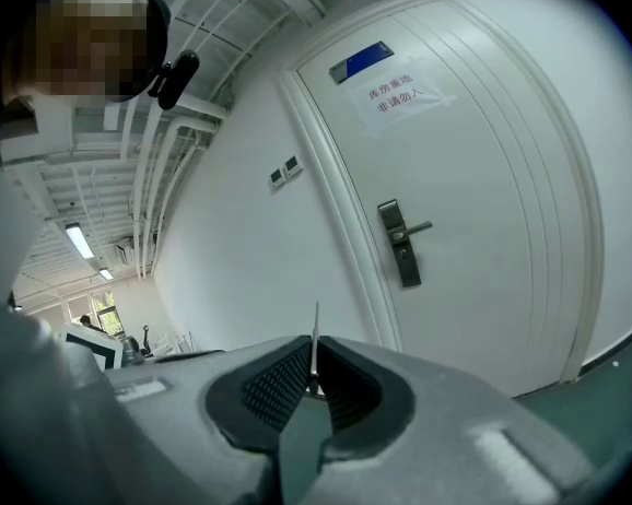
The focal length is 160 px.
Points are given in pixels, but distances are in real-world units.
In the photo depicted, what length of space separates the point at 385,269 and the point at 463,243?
0.297 metres

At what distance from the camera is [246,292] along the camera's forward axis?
111.2 centimetres

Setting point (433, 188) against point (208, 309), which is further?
point (208, 309)

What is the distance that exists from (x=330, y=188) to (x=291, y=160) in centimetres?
25.9

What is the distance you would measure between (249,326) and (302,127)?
1356 millimetres

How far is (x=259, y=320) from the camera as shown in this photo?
110.4 centimetres

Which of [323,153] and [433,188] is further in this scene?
[323,153]

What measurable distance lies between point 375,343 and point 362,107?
1.011 metres

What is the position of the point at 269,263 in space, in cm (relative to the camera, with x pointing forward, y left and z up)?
(93.0, 26.7, -6.6)

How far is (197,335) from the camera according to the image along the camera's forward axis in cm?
219.5

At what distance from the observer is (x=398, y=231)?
556mm

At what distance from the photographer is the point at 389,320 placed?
63.6cm

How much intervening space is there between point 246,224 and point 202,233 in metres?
0.676

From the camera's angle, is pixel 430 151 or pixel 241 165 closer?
pixel 430 151

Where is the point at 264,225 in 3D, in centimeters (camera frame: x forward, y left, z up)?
(89.2, 28.9, 14.9)

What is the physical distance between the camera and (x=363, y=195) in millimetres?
601

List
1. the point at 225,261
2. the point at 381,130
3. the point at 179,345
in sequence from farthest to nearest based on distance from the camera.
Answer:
the point at 179,345 → the point at 225,261 → the point at 381,130

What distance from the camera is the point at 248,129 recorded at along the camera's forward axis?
819mm

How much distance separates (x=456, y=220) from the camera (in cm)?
45.2

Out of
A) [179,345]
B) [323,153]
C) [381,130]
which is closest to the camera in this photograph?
[381,130]

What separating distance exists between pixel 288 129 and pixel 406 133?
53.6 centimetres

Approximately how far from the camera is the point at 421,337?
0.582 m

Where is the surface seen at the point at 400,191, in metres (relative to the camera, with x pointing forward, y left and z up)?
(0.530, -0.300, 0.215)
